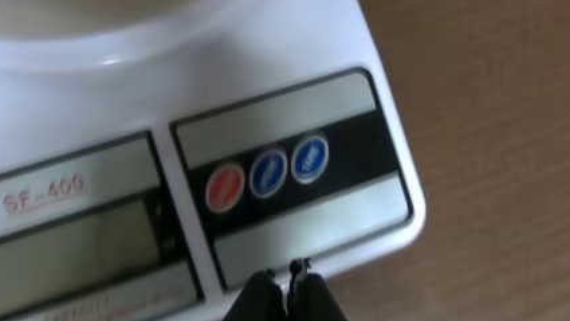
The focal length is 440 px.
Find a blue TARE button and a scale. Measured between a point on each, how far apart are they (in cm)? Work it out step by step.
Blue TARE button: pixel (268, 172), depth ~ 14.0 cm
Scale: pixel (102, 190), depth ~ 13.1 cm
Gap in the image plane ~ 5.0 cm
Depth gap = 14.0 - 13.1 = 0.9 cm
Distance = sqrt(gap in the image plane**2 + depth gap**2) = sqrt(5.0**2 + 0.9**2) = 5.1 cm
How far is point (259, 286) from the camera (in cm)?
8.7
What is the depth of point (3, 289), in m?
0.12
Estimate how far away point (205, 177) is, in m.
0.14
